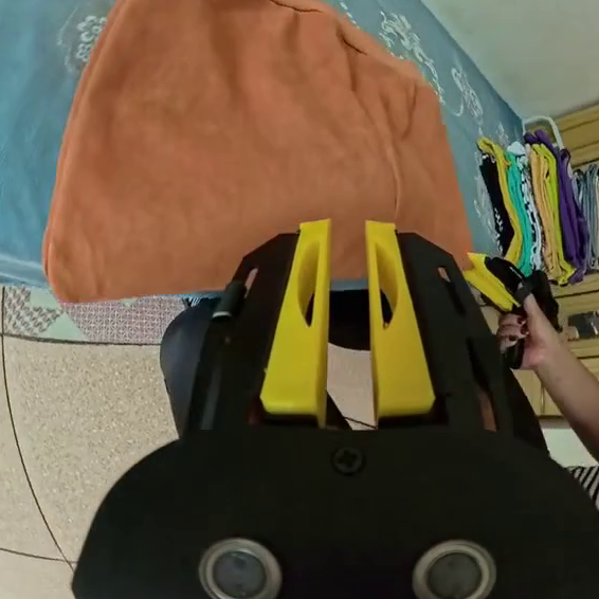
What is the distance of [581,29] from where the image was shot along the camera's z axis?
1.794 ft

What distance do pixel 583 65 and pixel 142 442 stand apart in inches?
101.79

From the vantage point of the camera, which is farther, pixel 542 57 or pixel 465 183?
pixel 542 57

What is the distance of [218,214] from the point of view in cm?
23.2

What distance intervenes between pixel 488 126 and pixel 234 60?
3.875ft

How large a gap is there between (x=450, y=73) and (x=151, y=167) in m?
1.08

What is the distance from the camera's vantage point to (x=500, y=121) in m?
1.08

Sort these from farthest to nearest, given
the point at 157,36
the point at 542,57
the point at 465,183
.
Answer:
the point at 542,57
the point at 465,183
the point at 157,36

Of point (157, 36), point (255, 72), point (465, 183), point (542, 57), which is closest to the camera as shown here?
point (157, 36)

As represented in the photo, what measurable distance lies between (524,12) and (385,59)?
1102 millimetres

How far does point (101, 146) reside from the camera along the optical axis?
18.2 centimetres

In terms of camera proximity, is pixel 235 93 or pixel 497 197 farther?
pixel 497 197

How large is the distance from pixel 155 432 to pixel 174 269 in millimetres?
809

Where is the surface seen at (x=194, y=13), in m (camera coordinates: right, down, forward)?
(-0.129, -0.288, 0.208)

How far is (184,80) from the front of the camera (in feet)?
0.72

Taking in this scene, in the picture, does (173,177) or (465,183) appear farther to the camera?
(465,183)

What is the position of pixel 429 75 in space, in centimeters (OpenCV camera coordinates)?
(35.7, -62.7, 62.2)

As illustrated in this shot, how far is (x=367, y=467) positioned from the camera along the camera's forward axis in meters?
0.05

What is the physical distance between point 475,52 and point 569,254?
3.798ft

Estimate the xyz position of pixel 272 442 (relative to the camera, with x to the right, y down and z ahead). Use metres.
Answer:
(-0.006, 0.030, 0.059)

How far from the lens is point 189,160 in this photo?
0.22 metres

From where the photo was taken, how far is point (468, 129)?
29.15 inches

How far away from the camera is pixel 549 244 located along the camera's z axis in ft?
2.05
